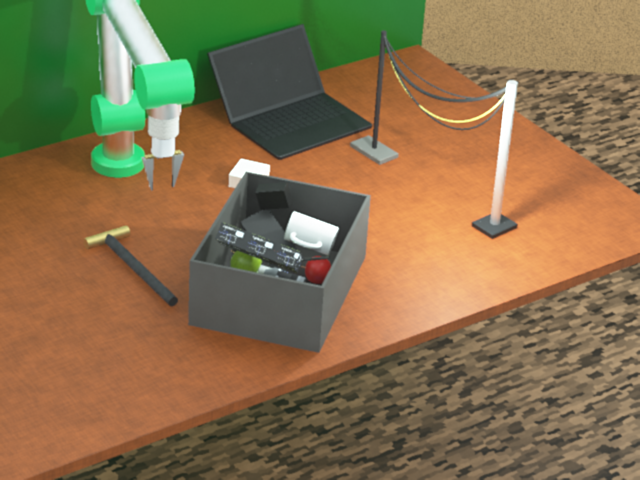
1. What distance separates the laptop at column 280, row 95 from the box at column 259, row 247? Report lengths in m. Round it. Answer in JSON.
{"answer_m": 1.0}
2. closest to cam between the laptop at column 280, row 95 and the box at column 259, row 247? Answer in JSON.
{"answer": "box"}
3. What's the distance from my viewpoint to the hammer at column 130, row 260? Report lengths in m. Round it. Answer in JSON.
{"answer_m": 4.3}
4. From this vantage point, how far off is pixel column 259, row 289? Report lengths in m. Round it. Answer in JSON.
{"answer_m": 4.1}
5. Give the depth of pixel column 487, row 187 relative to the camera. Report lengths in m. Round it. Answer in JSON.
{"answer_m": 4.7}
